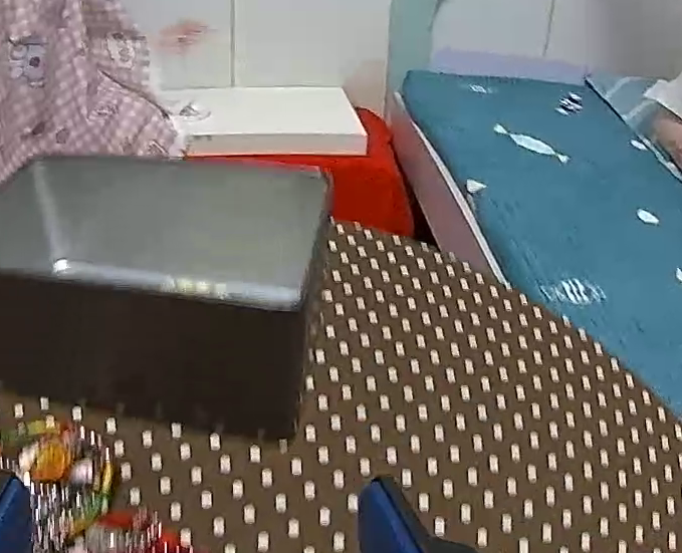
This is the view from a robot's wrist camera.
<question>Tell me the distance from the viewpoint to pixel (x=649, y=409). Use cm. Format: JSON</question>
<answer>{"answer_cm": 26.3}</answer>
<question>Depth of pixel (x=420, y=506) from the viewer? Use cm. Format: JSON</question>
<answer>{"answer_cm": 21.4}</answer>
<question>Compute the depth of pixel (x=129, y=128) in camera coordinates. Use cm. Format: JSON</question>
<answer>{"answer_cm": 114.3}</answer>
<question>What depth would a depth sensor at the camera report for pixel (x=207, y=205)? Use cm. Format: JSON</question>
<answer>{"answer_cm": 24.0}</answer>
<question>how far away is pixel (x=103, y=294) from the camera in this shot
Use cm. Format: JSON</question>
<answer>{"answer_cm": 19.4}</answer>
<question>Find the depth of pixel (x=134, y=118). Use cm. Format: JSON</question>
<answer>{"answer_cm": 115.0}</answer>
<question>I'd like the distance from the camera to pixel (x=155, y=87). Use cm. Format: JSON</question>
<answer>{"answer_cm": 117.4}</answer>
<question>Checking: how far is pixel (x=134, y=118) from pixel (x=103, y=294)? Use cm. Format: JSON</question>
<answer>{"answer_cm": 105.8}</answer>
